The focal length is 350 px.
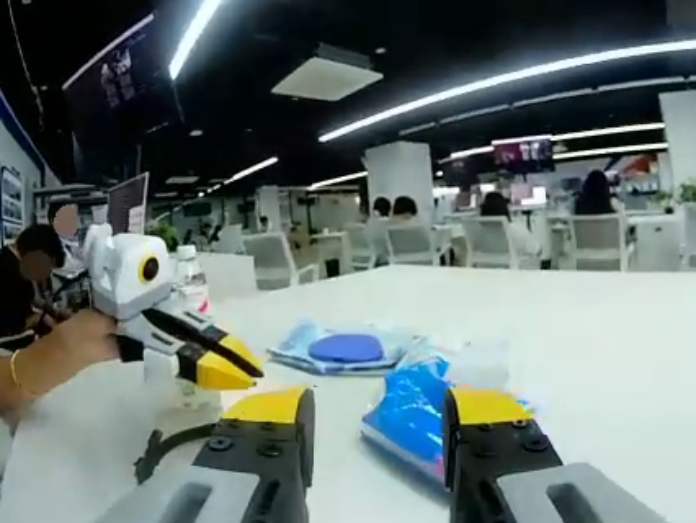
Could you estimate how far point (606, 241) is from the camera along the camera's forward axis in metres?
2.08

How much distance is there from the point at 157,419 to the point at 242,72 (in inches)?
160.72

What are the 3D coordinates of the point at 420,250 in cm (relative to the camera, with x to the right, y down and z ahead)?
(69.0, -9.8, 325.9)

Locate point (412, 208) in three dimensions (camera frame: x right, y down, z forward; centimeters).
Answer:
(65.6, -53.8, 347.2)

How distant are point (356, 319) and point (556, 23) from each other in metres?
3.58

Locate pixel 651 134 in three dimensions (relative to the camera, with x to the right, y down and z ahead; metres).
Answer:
(4.694, -1.894, 3.593)

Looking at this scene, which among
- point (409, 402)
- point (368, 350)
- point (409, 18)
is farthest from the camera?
point (409, 18)

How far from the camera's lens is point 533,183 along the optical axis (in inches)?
124.22

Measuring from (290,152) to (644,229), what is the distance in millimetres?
4994

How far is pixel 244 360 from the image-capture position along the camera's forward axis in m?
0.28

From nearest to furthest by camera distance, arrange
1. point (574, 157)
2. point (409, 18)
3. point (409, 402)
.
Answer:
point (409, 402) → point (409, 18) → point (574, 157)

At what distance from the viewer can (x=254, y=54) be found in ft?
10.24

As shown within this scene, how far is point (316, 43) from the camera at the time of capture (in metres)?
3.04

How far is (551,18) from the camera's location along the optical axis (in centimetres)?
229.7

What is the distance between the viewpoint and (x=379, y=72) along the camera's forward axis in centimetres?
377.4

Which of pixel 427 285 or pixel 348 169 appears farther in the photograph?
pixel 348 169

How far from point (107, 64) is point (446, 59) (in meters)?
3.69

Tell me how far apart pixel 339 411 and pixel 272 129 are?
5.64m

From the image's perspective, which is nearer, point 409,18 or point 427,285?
point 427,285

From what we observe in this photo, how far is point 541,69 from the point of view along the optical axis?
3.13m

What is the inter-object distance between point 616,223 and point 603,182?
360 mm

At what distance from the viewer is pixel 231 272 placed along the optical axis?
2.33 meters

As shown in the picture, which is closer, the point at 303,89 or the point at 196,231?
the point at 303,89
